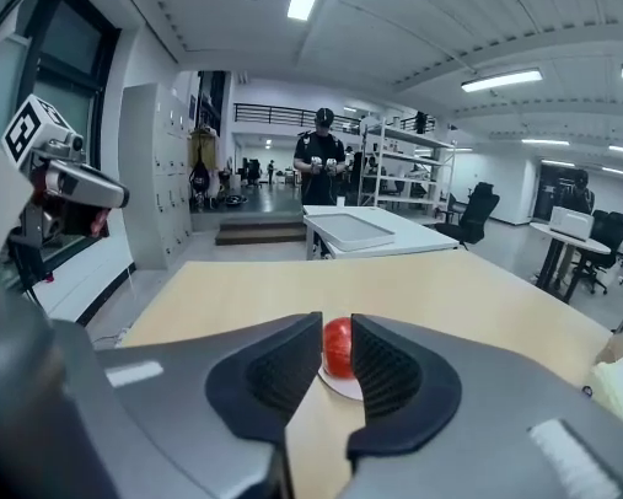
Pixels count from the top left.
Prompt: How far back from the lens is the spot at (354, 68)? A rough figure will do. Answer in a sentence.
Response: Its depth is about 2.2 m.

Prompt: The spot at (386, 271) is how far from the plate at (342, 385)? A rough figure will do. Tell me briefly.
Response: 0.3 m or so.

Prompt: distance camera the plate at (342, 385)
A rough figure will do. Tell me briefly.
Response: Depth: 0.2 m.

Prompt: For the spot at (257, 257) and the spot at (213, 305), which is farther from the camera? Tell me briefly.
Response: the spot at (257, 257)

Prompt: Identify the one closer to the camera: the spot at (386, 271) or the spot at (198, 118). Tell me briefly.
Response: The spot at (386, 271), it seems.

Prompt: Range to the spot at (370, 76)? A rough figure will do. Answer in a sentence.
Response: The spot at (370, 76) sits about 2.3 m away.

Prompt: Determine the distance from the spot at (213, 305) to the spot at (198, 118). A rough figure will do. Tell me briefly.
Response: Estimated: 5.3 m.

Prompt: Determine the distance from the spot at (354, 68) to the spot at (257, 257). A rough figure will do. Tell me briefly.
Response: Around 3.3 m.

